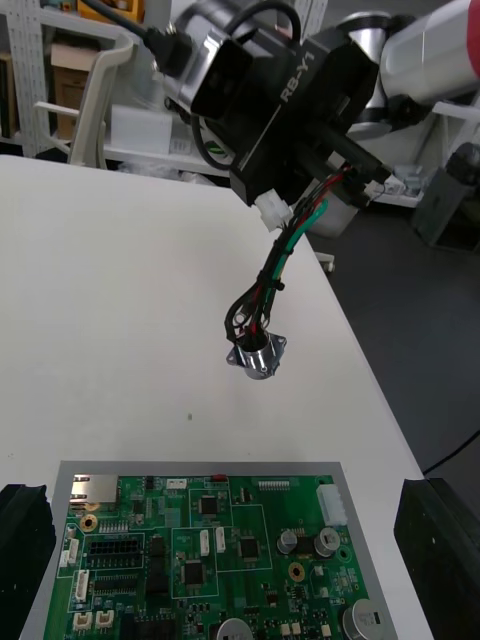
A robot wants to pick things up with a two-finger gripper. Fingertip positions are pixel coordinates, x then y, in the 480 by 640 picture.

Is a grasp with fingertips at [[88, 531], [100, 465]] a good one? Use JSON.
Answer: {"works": true}

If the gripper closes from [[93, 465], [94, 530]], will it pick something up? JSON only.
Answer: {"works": true}

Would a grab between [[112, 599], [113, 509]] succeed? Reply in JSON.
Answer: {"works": false, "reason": "blocked"}

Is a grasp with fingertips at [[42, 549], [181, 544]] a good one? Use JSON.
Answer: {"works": true}

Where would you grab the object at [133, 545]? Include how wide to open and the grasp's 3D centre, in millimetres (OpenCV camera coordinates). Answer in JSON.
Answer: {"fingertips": [[73, 549], [153, 550]], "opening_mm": 41, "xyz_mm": [-66, 126, 211]}

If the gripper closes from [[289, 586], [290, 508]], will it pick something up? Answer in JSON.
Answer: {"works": true}

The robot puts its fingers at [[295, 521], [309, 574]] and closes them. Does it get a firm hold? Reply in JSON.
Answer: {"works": true}

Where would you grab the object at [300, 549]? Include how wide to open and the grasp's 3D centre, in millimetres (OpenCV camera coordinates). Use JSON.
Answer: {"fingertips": [[301, 515], [308, 576]], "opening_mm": 34, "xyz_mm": [41, 136, 234]}

